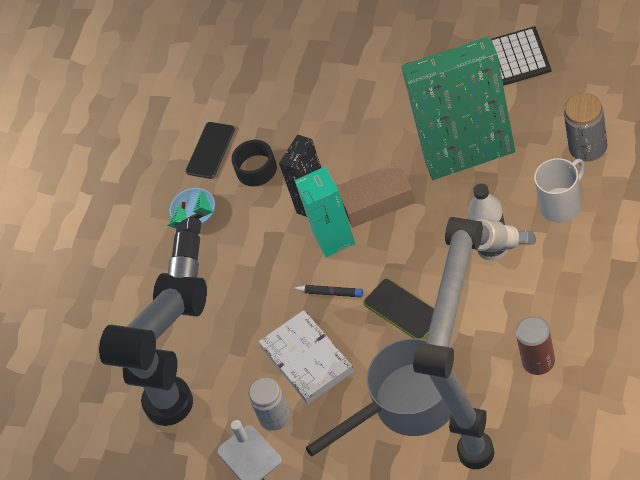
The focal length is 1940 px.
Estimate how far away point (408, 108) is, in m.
4.266
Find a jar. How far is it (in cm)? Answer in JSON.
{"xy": [269, 404], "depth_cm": 379.4}
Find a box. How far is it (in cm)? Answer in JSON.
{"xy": [459, 107], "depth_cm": 397.4}
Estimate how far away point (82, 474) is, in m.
3.908
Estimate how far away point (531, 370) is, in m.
3.823
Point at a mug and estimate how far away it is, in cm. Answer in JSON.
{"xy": [559, 189], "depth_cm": 406.6}
